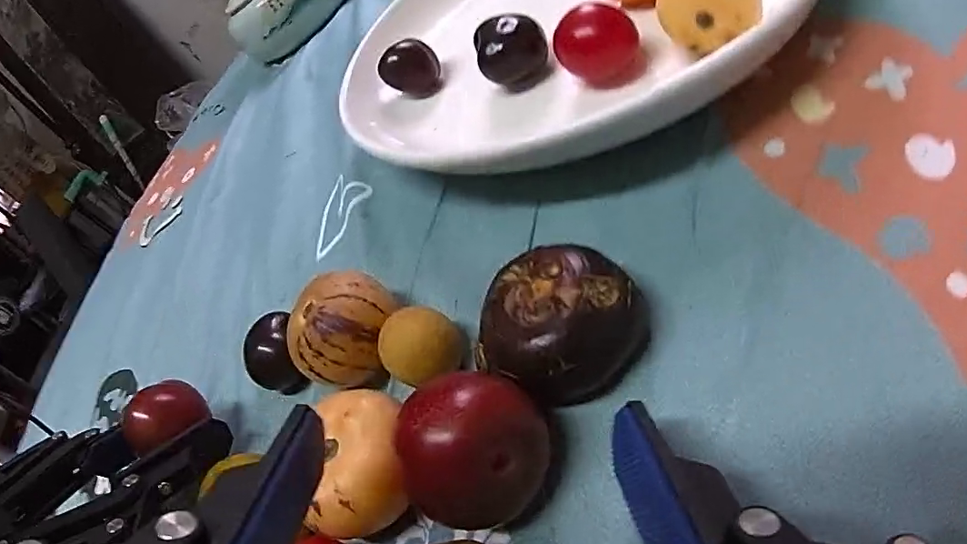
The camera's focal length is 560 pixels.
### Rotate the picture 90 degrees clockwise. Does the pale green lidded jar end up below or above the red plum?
above

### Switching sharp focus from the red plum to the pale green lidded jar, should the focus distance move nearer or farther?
farther

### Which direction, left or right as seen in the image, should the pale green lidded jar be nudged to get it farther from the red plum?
left

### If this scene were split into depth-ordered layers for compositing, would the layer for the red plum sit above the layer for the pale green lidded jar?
yes

